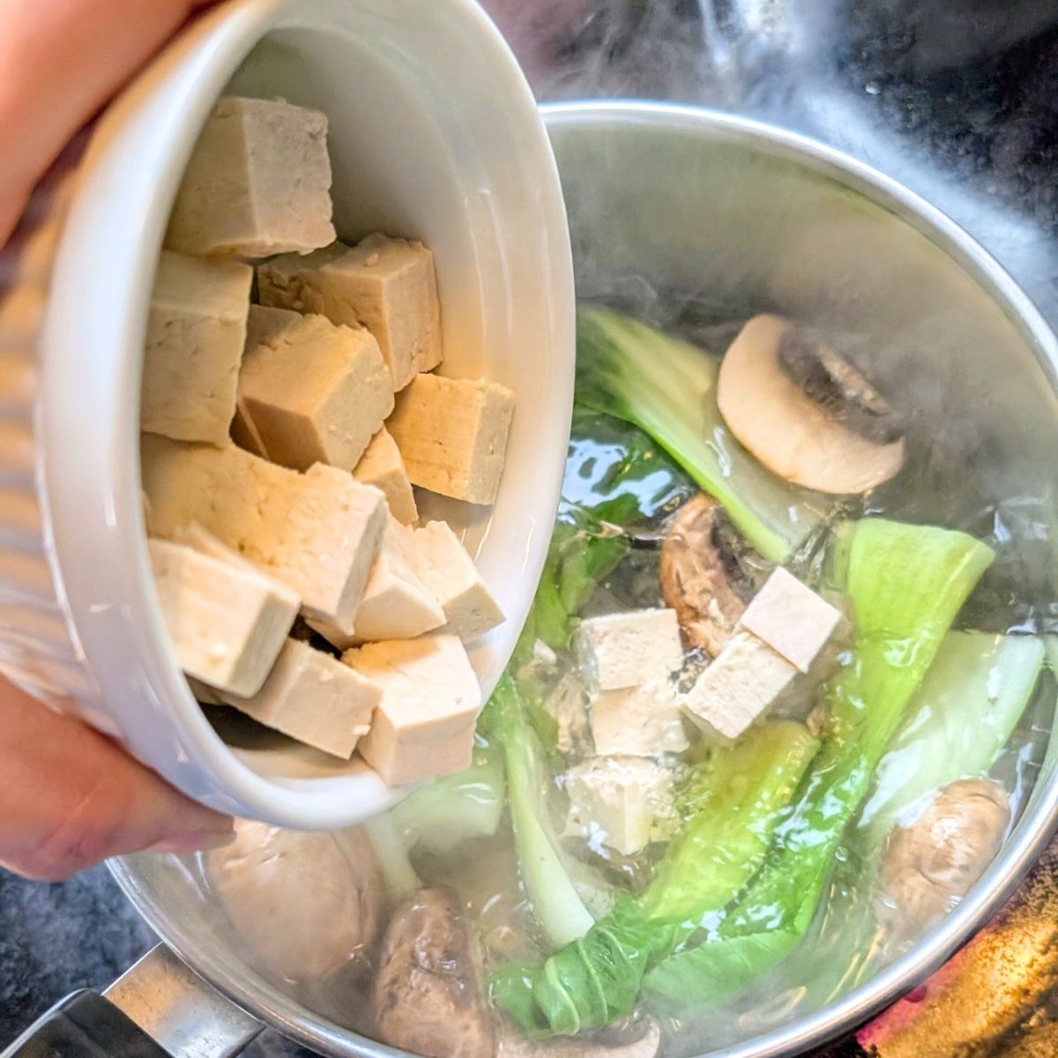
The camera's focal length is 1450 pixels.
[request] The whole white mushroom @ (301, 898) is how far from the camera (centimetres)? Format: JSON
[reply] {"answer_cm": 27.0}
[request] How far back from the lens is the sliced mushroom @ (808, 411) (centimetres)? Format: JSON
[reply] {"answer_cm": 32.5}
[request] How long would a straight line from the whole white mushroom @ (301, 898) to the sliced mushroom @ (808, 411) be (centimetres)? Format: JSON
[reply] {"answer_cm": 15.2}
[request] The sliced mushroom @ (808, 411) — how long is it (centimetres)? Format: JSON
[reply] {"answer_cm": 4.6}
[request] What width must the gripper clear to close on the whole white mushroom @ (301, 898) (centimetres)? Format: JSON
[reply] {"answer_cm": 3.5}
[request] How much distance separates the camera from the green leafy vegetable @ (852, 747) (centimetres)? Format: JSON
[reply] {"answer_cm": 30.0}
